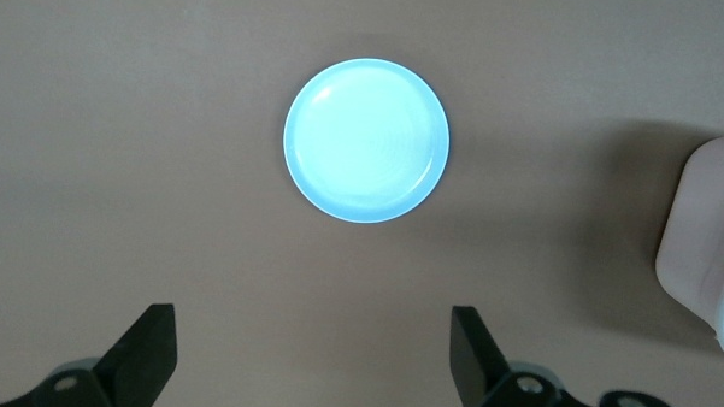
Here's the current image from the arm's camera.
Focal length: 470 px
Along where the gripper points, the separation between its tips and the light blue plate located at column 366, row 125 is 379 mm.
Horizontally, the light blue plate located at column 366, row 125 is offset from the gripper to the right.
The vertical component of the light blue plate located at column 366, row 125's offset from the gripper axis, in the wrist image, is 63 mm up.
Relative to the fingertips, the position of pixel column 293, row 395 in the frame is lower.
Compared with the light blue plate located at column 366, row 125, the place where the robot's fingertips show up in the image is lower.
